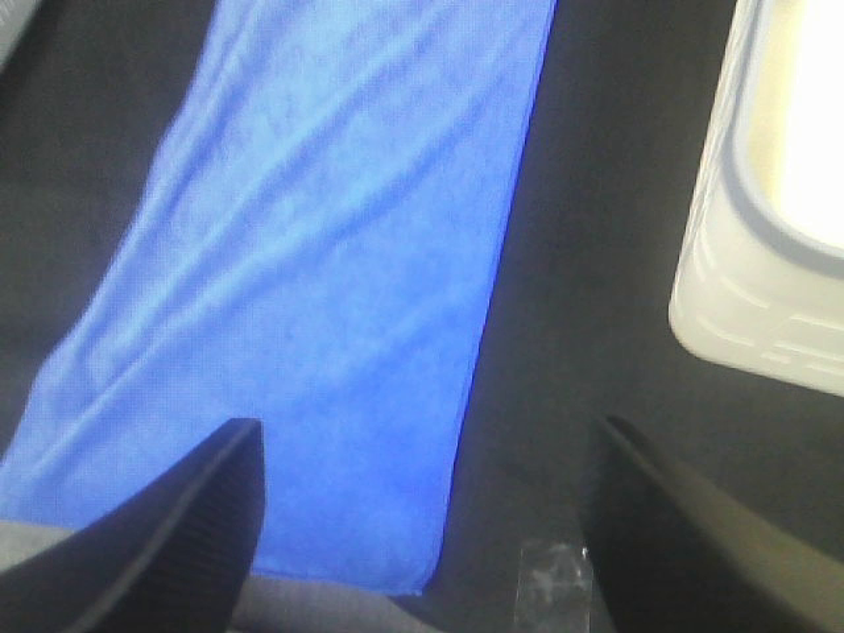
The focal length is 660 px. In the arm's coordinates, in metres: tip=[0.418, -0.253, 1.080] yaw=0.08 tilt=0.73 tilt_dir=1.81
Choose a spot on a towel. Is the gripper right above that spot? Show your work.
Towel: at (297, 282)
Going straight down, the gripper lands at: (478, 518)
Error right in the image ≈ -0.133 m
Error up in the image ≈ 0.169 m
Image right, in the arm's axes = (cos(yaw), sin(yaw)) = (cos(0.08), sin(0.08)) = (0.997, 0.080)
Image up, in the arm's axes = (-sin(yaw), cos(yaw)) = (-0.080, 0.997)
Move = error right * image right + error up * image up = -0.133 * (0.997, 0.080) + 0.169 * (-0.080, 0.997) = (-0.146, 0.158) m
New position = tip + move = (0.418, -0.253) + (-0.146, 0.158) = (0.272, -0.095) m
Distance to move = sqrt((-0.146)^2 + 0.158^2) = 0.215 m
Lined up (within 0.02 m)? 0.215 >= 0.02, so no
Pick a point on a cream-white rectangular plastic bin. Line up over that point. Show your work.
Cream-white rectangular plastic bin: at (757, 300)
Going straight down, the gripper lands at: (478, 518)
Error right in the image ≈ 0.140 m
Error up in the image ≈ 0.097 m
Image right, in the arm's axes = (cos(yaw), sin(yaw)) = (cos(0.08), sin(0.08)) = (0.997, 0.080)
Image up, in the arm's axes = (-sin(yaw), cos(yaw)) = (-0.080, 0.997)
Move = error right * image right + error up * image up = 0.140 * (0.997, 0.080) + 0.097 * (-0.080, 0.997) = (0.132, 0.108) m
New position = tip + move = (0.418, -0.253) + (0.132, 0.108) = (0.550, -0.145) m
Distance to move = sqrt(0.132^2 + 0.108^2) = 0.171 m
Lined up before moving (within 0.02 m)? 0.171 >= 0.02, so no
